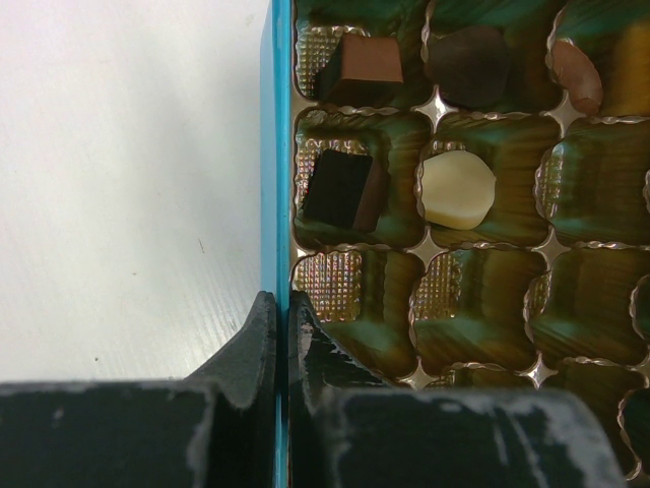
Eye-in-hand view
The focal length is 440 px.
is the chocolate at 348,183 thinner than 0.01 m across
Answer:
No
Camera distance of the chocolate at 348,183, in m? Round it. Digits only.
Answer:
0.19
